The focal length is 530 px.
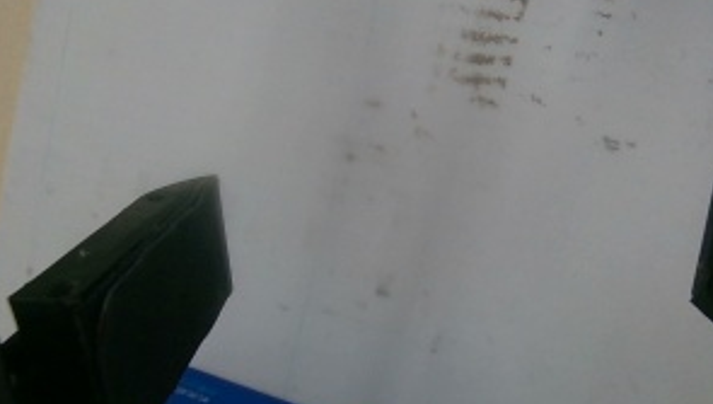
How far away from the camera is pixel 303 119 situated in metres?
0.293

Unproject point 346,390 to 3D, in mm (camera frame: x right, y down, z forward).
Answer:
(-5, 106, 303)

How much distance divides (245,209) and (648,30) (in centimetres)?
23.5

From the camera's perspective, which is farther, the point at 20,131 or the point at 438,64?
the point at 20,131

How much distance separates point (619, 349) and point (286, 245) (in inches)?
7.41

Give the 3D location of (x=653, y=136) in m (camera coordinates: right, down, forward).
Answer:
(0.150, -0.033, 0.250)

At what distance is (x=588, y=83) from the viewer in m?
0.255

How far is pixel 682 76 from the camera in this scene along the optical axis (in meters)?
0.244

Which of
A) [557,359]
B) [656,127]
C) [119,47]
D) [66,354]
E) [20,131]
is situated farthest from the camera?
[20,131]

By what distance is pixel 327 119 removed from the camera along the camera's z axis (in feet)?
0.951

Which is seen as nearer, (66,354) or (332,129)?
(66,354)

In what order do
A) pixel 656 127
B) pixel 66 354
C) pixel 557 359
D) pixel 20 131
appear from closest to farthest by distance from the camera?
pixel 66 354 → pixel 656 127 → pixel 557 359 → pixel 20 131

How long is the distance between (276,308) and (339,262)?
0.047 m

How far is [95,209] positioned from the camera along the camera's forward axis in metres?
0.330

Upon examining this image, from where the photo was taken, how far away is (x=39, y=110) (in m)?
0.332

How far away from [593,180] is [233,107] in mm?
200

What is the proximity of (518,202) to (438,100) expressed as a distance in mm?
68

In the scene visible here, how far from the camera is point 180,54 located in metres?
0.307

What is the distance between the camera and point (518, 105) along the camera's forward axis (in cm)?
26.4

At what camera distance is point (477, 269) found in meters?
0.278

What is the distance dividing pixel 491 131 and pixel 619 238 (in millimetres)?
86

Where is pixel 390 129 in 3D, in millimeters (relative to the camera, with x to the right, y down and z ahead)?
(19, -39, 282)

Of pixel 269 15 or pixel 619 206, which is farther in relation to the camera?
pixel 269 15
